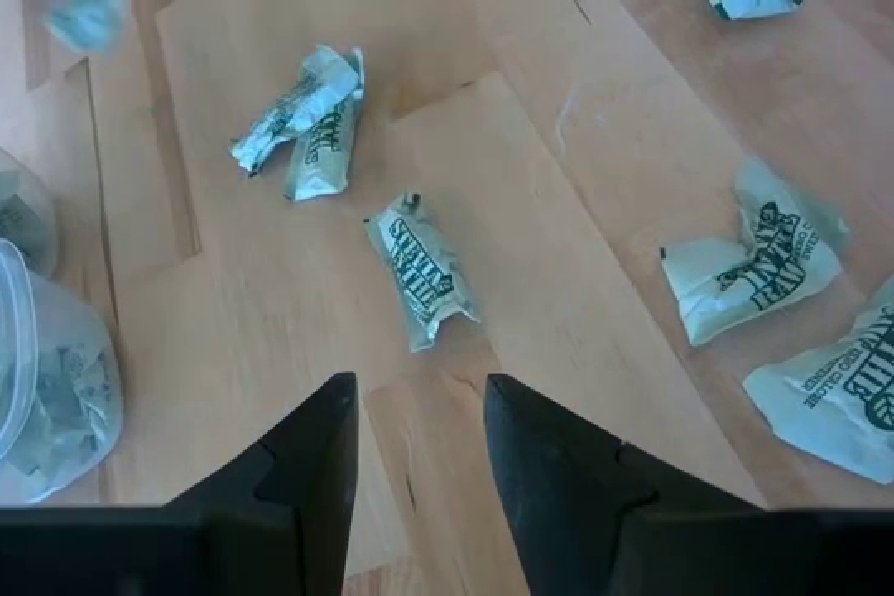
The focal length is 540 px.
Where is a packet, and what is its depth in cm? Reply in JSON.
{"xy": [411, 247], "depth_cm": 16.7}
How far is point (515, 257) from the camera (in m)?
0.167
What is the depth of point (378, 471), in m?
0.159
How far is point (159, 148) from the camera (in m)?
0.240
